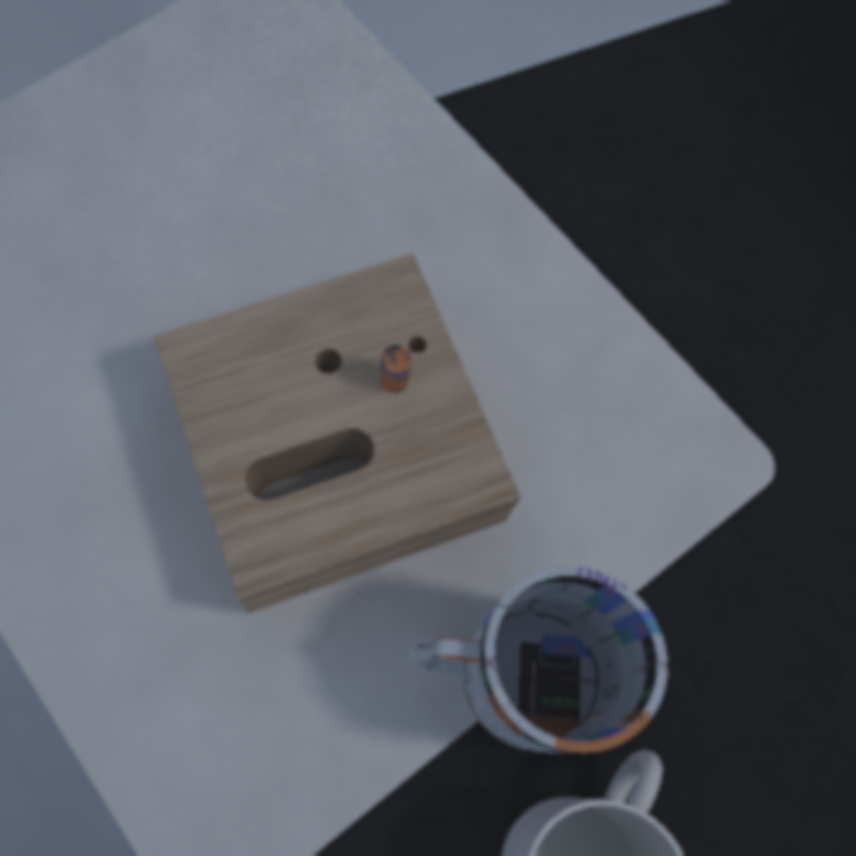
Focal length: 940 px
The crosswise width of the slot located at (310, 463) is 1 inch.
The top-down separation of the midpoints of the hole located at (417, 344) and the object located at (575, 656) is 7 inches.
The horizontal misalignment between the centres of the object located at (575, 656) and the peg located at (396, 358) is 7 inches.
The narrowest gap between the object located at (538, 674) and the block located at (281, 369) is 2 inches.
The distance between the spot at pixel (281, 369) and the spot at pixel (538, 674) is 9 inches.
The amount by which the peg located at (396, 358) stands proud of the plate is 1 inch.
